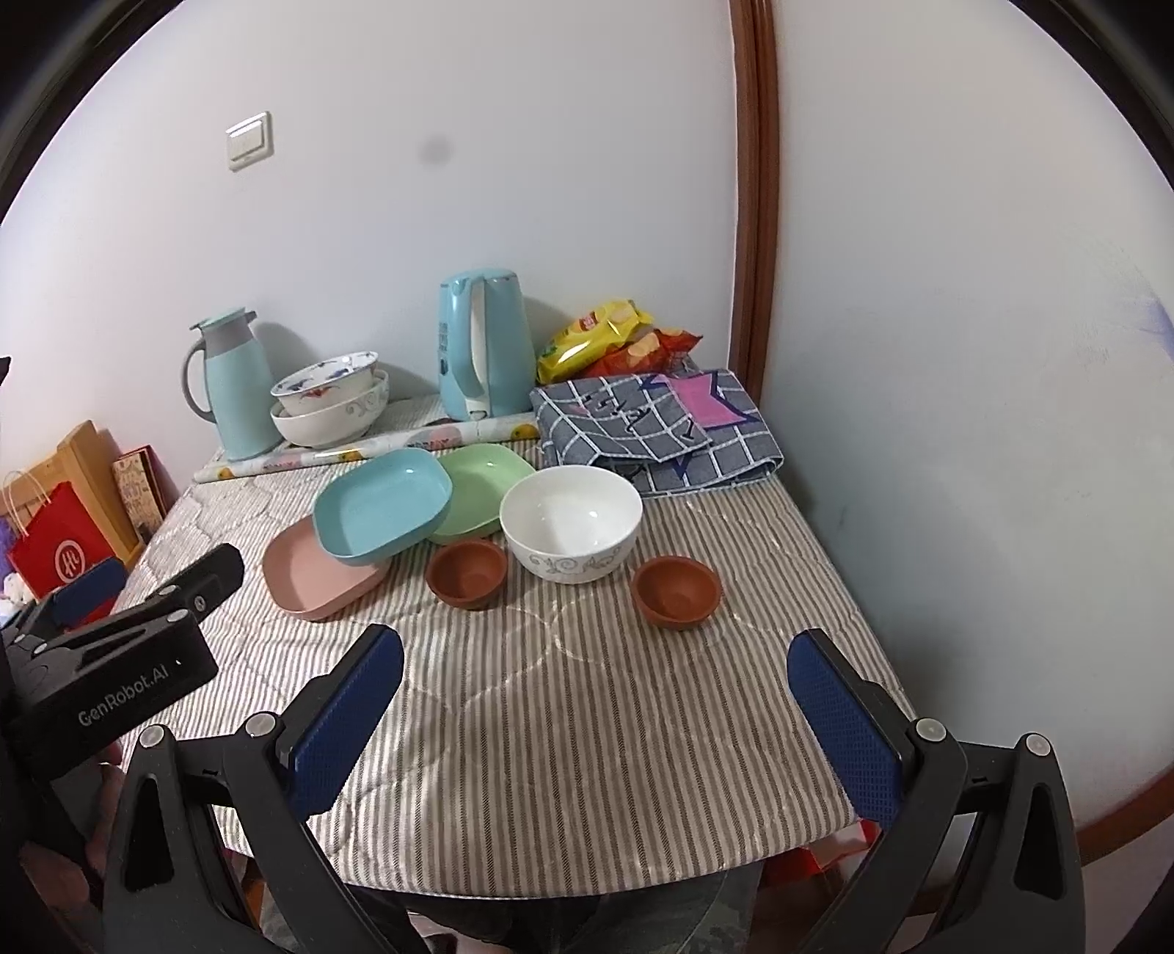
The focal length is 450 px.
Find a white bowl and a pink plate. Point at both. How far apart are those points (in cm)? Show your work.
White bowl: at (569, 521), depth ≈ 42.7 cm
Pink plate: at (307, 581), depth ≈ 38.9 cm
Offset across the image ≈ 27.6 cm
Depth offset = 42.7 - 38.9 = 3.8 cm
Total distance = sqrt(offset across the image^2 + depth offset^2) = sqrt(27.6^2 + 3.8^2) = 27.9 cm
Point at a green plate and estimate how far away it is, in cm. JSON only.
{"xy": [483, 472], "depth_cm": 51.7}
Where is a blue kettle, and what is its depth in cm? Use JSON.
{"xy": [486, 349], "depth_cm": 54.8}
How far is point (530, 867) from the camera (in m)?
0.211
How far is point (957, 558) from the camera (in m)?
0.340
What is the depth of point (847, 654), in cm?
32.2
